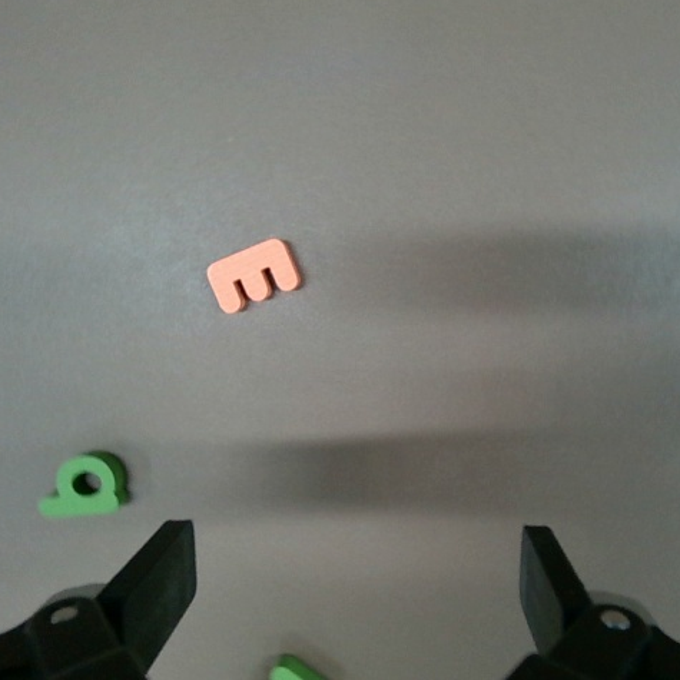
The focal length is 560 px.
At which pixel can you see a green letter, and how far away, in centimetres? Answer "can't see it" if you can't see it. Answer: (86, 486), 23 cm
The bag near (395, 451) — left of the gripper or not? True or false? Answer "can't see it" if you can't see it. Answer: can't see it
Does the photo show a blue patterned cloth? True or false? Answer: false
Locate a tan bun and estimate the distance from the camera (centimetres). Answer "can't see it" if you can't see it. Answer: can't see it
